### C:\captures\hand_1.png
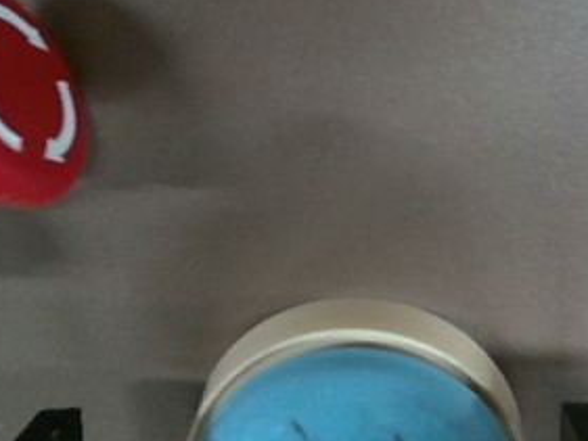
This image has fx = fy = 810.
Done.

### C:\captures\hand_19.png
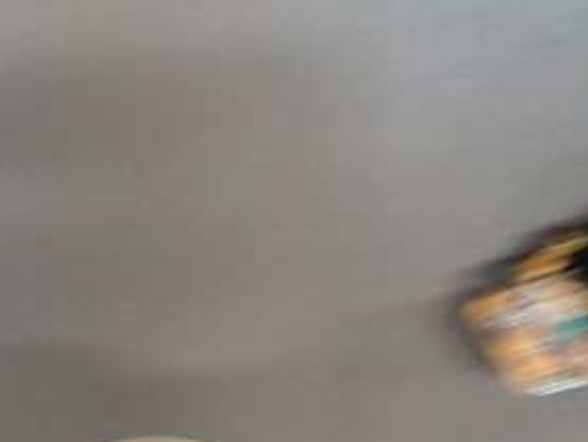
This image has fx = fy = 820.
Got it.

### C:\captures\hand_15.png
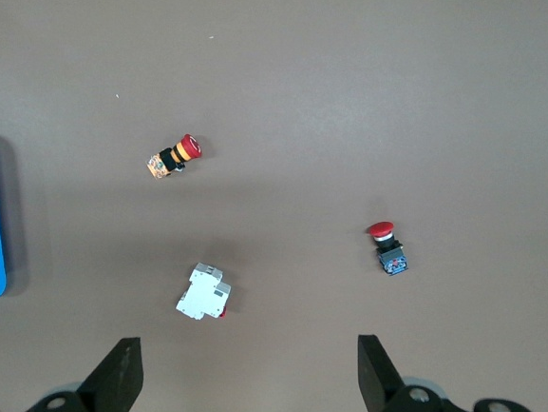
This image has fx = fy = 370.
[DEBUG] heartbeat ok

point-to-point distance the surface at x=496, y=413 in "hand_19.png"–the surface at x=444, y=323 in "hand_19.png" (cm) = 3
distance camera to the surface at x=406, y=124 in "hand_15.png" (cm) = 55
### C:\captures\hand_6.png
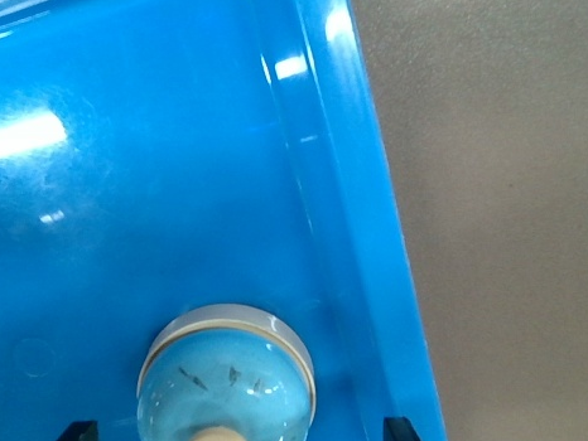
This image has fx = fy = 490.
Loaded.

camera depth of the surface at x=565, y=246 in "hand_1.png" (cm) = 15
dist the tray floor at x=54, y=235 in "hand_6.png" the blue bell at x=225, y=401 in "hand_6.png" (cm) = 8
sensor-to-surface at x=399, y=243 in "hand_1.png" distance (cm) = 15
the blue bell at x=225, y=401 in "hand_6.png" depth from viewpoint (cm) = 14
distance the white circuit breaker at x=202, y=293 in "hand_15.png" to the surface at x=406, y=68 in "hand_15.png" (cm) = 45
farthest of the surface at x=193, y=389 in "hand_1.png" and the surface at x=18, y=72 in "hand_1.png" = surface at x=193, y=389 in "hand_1.png"
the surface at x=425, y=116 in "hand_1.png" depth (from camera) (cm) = 14
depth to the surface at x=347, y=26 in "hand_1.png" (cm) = 14
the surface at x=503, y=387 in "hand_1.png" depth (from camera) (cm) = 15
